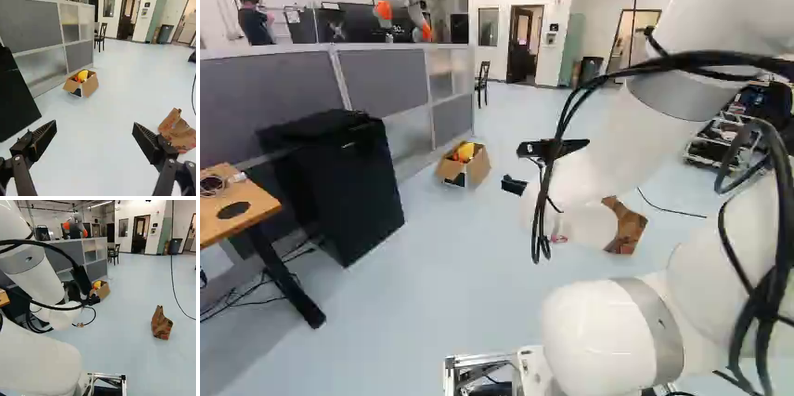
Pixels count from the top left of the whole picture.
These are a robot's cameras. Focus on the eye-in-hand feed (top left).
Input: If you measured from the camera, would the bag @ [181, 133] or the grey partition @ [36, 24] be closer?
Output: the bag
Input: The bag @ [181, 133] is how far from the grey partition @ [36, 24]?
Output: 199 centimetres
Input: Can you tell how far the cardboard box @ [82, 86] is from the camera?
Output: 146 centimetres
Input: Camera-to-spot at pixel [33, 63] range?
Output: 135 centimetres
